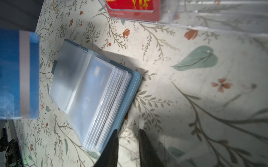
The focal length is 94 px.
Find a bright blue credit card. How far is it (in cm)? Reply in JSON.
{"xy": [18, 74], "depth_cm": 9.2}
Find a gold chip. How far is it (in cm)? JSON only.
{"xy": [97, 71], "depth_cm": 11.5}
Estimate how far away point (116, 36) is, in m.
0.14
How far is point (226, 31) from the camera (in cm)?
7.6
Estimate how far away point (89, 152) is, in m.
0.14
